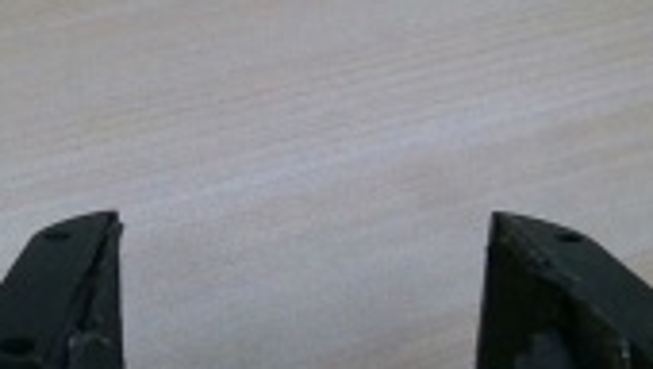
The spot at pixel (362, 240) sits 15 cm from the camera.
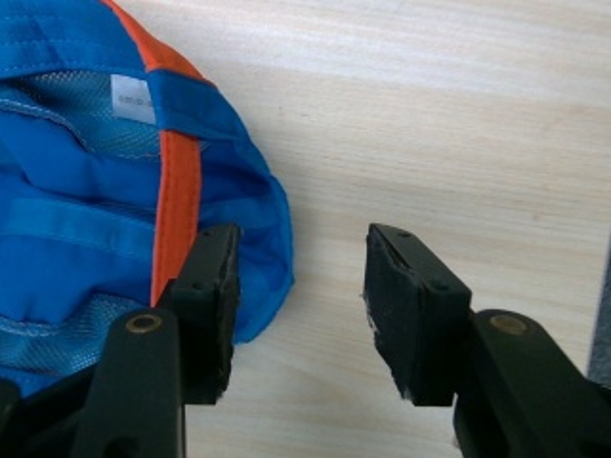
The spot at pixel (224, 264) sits 8 cm from the camera.
